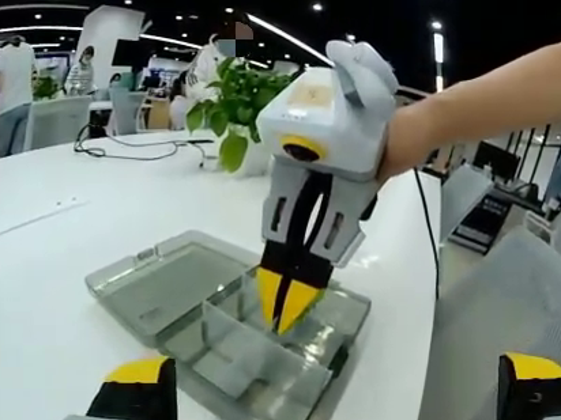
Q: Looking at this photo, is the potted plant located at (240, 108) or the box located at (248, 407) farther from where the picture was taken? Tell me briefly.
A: The farther one is the potted plant.
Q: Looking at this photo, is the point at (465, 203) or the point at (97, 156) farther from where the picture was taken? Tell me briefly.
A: The farther one is the point at (465, 203).
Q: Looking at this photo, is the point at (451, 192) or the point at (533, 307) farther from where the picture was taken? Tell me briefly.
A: The farther one is the point at (451, 192).
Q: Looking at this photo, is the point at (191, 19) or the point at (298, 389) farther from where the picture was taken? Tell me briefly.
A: The farther one is the point at (191, 19).
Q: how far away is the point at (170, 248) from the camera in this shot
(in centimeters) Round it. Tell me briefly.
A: Its depth is about 32cm.
